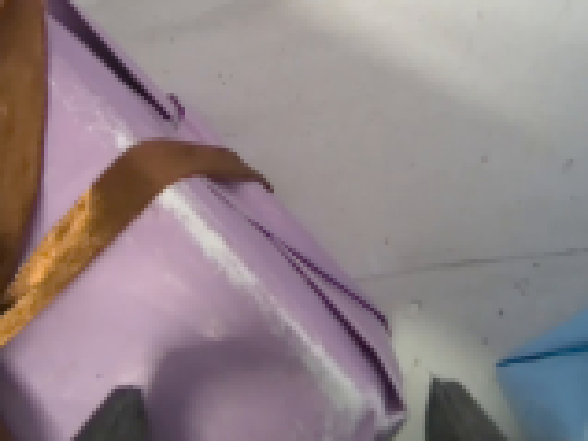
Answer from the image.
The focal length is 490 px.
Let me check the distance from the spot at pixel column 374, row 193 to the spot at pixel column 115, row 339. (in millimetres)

about 97 millimeters

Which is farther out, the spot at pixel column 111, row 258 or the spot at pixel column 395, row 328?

the spot at pixel column 395, row 328

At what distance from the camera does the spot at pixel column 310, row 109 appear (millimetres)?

about 180 millimeters

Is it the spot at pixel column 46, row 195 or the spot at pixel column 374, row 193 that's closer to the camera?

the spot at pixel column 46, row 195

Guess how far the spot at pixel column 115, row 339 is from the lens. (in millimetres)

about 105 millimeters

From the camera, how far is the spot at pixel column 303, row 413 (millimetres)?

about 95 millimeters

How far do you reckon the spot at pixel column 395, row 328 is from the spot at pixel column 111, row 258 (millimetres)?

about 96 millimeters

